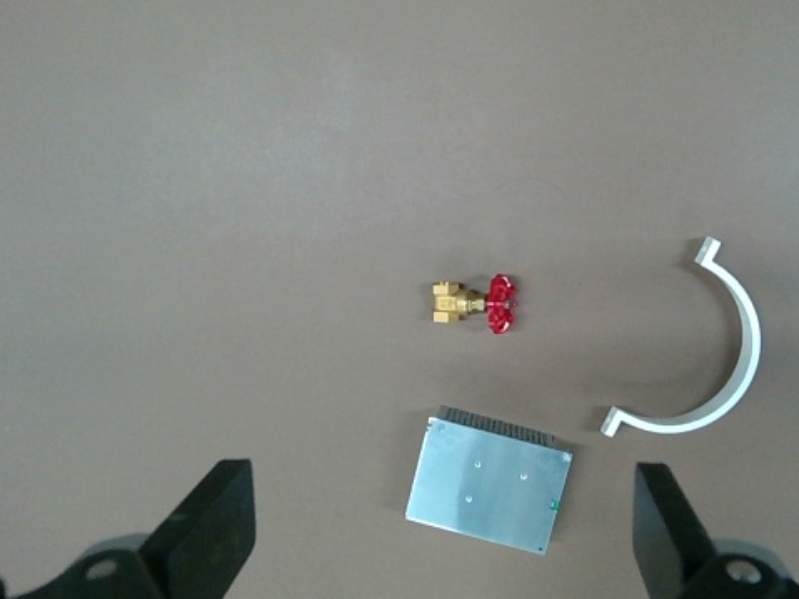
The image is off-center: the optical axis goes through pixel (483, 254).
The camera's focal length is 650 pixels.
quick one: x, y, z of the white curved plastic clamp from the camera in mm? axes x right, y down, z forward.
(216, 125, 565)
